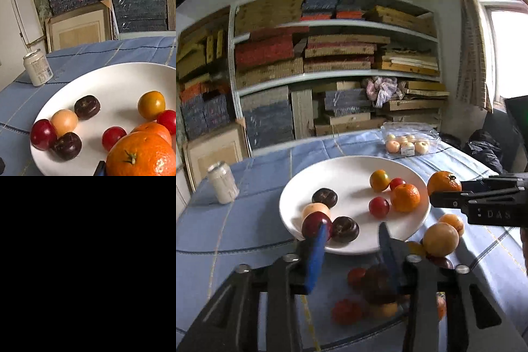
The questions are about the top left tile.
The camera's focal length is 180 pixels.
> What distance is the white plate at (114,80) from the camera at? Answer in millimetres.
Somewhere near 341 millimetres.
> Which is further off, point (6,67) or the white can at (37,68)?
It's point (6,67).
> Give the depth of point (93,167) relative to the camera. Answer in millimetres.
Somewhere near 205 millimetres.
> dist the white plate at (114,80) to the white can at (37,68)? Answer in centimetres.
I'd say 22.9 centimetres.
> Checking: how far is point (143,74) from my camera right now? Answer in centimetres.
I'd estimate 31.8 centimetres.
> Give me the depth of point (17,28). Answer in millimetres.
1435 millimetres, roughly.
